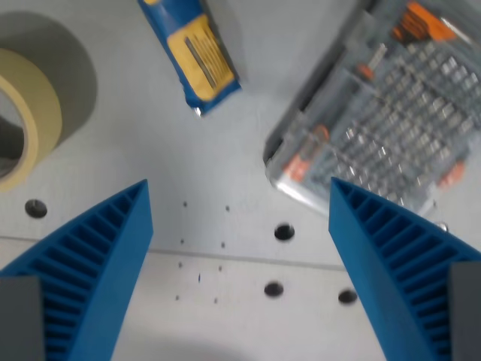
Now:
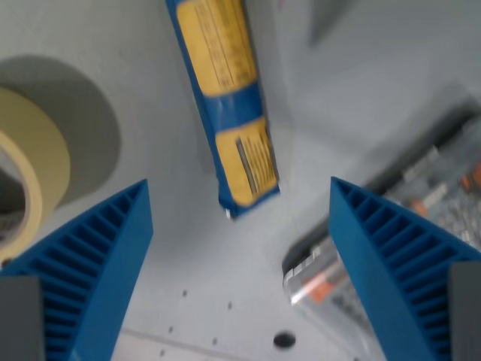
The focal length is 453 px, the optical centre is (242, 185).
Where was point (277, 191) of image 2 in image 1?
[238, 87]
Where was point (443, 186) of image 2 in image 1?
[382, 44]
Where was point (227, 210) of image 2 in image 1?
[196, 110]
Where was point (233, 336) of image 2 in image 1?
[238, 237]
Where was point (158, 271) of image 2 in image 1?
[158, 188]
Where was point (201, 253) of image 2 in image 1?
[190, 163]
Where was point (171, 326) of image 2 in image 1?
[182, 238]
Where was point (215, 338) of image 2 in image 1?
[222, 242]
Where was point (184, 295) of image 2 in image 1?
[185, 206]
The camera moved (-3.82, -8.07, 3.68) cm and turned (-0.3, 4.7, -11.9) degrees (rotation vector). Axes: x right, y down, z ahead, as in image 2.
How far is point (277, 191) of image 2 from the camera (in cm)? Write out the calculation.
In image 1: (238, 87)
Lens distortion: small
With the camera's turn undone = (238, 87) rotated by (0.3, -4.7, 11.9) degrees = (222, 82)
Parallax in y = 82 − 191 = -109 px
Pixels from centre = 82 − 185 = -103 px
Depth = (focal length × move down − pixels from centre × move ahead) ÷ parallax = (453 × (-8.07) − (-103) × 3.68) ÷ (-109) = (-3655.71 − (-379.04)) ÷ (-109) = -3276.67 ÷ (-109) = 30.1 cm
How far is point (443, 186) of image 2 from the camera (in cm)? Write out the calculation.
In image 1: (382, 44)
Lens distortion: small
With the camera's turn undone = (382, 44) rotated by (0.3, -4.7, 11.9) degrees = (368, 72)
Parallax in y = 72 − 186 = -114 px
Pixels from centre = 72 − 185 = -113 px
Depth = (focal length × move down − pixels from centre × move ahead) ÷ parallax = (453 × (-8.07) − (-113) × 3.68) ÷ (-114) = (-3655.71 − (-415.84)) ÷ (-114) = -3239.87 ÷ (-114) = 28.4 cm
